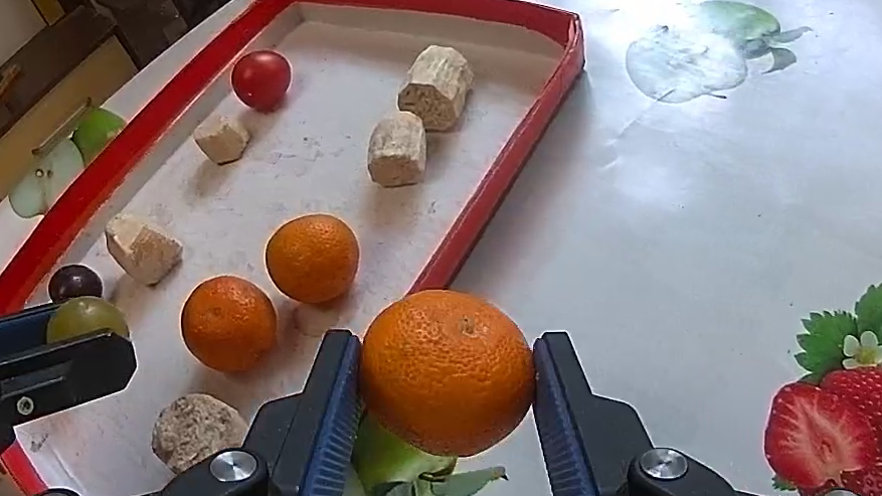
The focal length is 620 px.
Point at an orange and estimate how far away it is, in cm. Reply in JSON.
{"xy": [446, 369], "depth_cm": 10.7}
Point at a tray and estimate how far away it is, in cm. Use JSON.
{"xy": [351, 38], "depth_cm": 35.3}
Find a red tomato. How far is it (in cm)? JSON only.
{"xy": [261, 79], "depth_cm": 31.5}
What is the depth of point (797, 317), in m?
0.184
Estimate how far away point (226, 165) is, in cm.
31.0
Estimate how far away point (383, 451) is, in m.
0.194
